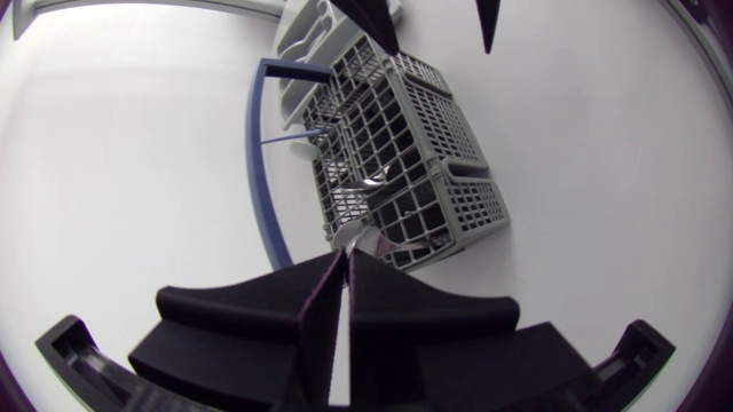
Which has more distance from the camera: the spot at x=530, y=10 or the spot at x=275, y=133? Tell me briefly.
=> The spot at x=275, y=133 is more distant.
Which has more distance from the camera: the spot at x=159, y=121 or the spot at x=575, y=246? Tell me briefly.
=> The spot at x=159, y=121 is more distant.
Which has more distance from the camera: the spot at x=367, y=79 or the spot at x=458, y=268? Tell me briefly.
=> The spot at x=458, y=268 is more distant.
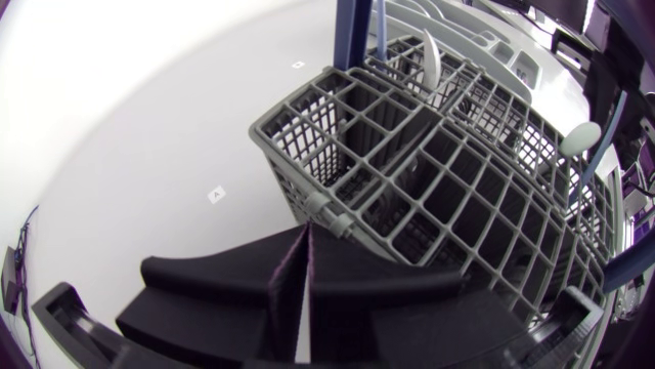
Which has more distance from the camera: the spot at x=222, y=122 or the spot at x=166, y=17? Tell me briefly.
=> The spot at x=166, y=17 is more distant.
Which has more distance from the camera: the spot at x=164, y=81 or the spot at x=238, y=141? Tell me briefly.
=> The spot at x=164, y=81 is more distant.
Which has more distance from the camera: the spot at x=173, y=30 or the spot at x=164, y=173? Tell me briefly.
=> The spot at x=173, y=30 is more distant.
